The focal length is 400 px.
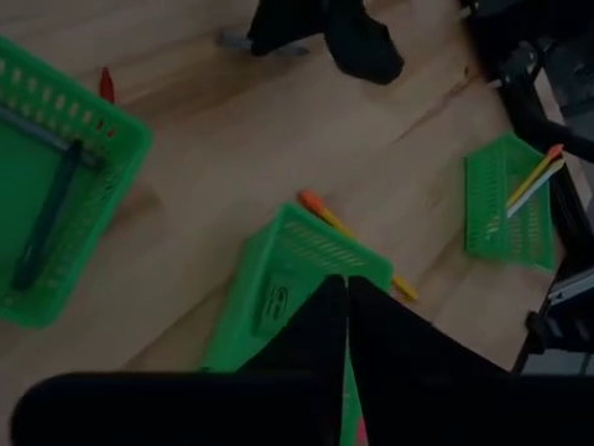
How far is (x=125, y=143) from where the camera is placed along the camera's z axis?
0.230 metres

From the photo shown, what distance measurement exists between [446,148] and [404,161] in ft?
0.277

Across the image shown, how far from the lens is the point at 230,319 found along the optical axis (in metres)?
0.266

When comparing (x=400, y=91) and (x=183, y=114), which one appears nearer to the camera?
(x=183, y=114)

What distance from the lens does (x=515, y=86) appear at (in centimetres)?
56.7

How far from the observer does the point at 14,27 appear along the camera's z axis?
0.245 metres

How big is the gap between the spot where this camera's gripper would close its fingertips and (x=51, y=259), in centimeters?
19.4

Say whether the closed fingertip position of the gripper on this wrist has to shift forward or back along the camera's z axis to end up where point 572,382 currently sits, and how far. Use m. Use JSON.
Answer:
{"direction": "back", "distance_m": 0.075}

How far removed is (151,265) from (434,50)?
0.429m

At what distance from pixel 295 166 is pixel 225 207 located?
77mm

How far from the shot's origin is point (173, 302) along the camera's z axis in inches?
10.87

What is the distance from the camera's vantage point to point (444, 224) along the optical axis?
0.461 meters

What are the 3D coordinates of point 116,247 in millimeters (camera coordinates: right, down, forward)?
(-115, 16, 261)

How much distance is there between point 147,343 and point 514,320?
0.470 metres

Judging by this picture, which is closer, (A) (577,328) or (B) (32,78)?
(B) (32,78)

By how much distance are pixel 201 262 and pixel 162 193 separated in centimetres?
5.5

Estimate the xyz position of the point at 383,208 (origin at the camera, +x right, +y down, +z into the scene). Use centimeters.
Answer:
(8.8, -1.4, 40.5)

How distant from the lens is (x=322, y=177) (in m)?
0.365

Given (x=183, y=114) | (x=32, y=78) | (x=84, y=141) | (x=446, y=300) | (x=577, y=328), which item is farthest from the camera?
(x=577, y=328)

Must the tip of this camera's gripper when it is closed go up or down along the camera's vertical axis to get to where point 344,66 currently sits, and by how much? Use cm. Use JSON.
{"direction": "up", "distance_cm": 11.4}

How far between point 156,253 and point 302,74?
0.207 meters

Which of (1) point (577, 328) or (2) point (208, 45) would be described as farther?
(1) point (577, 328)

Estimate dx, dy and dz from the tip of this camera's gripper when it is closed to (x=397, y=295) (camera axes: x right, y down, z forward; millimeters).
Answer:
(88, 53, 292)

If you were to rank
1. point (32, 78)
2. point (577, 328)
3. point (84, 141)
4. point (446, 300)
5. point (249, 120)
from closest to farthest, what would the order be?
point (32, 78) → point (84, 141) → point (249, 120) → point (446, 300) → point (577, 328)

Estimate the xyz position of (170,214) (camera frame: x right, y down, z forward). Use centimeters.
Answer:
(-8.8, -0.6, 28.3)

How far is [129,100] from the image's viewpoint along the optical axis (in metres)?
0.277

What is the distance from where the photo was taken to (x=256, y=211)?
322 millimetres
